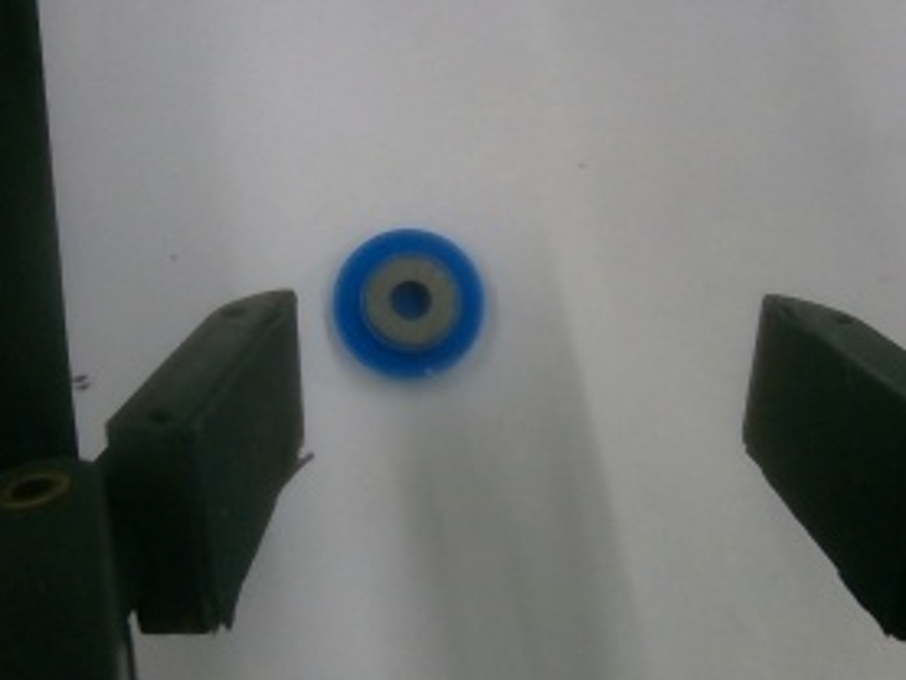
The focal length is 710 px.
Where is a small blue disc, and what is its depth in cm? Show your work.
Location: (410, 295)
Opposite edges: (335, 304), (482, 304)
Size in pixels = 482 - 335 = 147 px
Actual size ≈ 2.9 cm
Distance from the camera = focal length * actual size / size in pixels = 710 * 2.9 / 147 = 14.0 cm
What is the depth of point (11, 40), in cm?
15.2
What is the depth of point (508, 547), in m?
0.139
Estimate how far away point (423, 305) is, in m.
0.143
